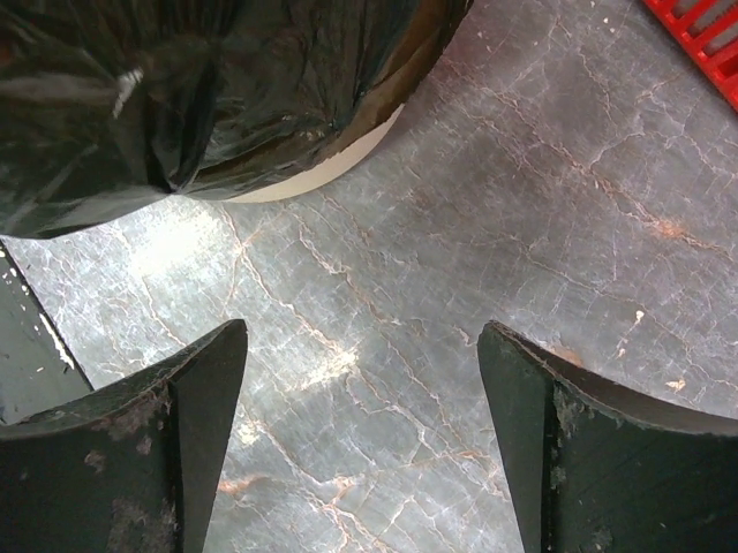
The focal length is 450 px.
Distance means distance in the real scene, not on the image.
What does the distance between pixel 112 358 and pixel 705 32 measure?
0.408 m

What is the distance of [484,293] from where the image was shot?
28.5cm

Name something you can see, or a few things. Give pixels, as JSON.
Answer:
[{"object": "bag", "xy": [209, 81]}]

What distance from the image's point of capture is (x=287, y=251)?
29.4cm

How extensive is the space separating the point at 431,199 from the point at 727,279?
0.187 metres

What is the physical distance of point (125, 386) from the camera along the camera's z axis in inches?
3.67

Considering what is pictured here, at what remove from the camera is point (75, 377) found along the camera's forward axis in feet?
1.000

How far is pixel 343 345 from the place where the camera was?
0.958ft

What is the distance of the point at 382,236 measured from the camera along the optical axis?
0.290m

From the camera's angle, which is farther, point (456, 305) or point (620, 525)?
point (456, 305)

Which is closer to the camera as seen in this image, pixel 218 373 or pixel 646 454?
pixel 646 454

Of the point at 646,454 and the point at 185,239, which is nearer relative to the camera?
the point at 646,454

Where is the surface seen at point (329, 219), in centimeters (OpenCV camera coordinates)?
(-2.4, -3.8, 29.2)

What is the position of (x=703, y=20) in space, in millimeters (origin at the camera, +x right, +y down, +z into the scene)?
(186, -142, 247)

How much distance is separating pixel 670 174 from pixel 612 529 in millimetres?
272

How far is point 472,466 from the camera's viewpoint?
0.286 meters

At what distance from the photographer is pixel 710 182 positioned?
0.275 meters

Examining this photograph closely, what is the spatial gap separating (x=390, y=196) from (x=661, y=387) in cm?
20.7
